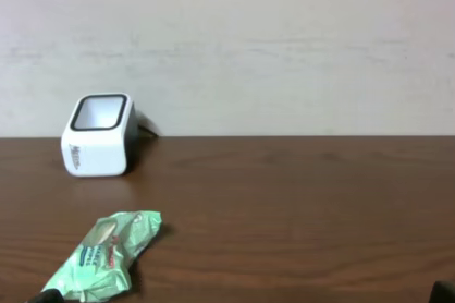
distance camera to the crumpled teal packet	12.0 inches
the crumpled teal packet length estimate	4.2 inches
